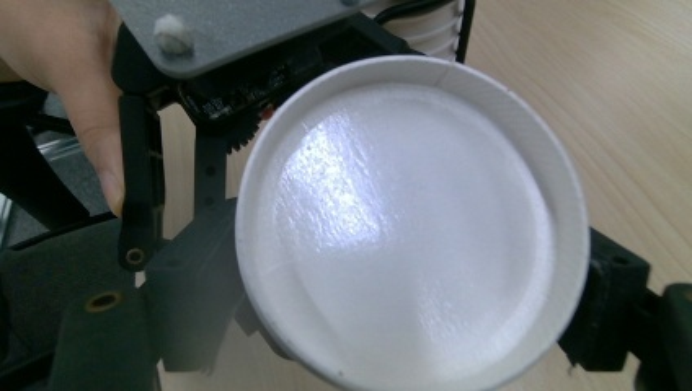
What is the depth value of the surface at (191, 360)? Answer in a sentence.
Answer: The surface at (191, 360) sits 6.9 cm from the camera.
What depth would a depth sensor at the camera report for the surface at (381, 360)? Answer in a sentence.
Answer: From the lens, the surface at (381, 360) is about 6.5 cm away.
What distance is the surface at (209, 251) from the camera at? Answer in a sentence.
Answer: Measured from the camera, the surface at (209, 251) is 7.2 cm away.
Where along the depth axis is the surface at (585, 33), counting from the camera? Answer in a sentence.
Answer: Along the camera's viewing axis, the surface at (585, 33) is 35.2 cm out.
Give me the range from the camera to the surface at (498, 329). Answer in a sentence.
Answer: The estimated depth of the surface at (498, 329) from the camera is 6.8 cm.
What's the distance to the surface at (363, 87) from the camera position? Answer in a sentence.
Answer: The distance from the camera to the surface at (363, 87) is 7.6 cm.
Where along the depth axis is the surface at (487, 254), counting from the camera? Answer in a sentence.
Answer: Relative to the camera, the surface at (487, 254) sits at a depth of 7.2 cm.
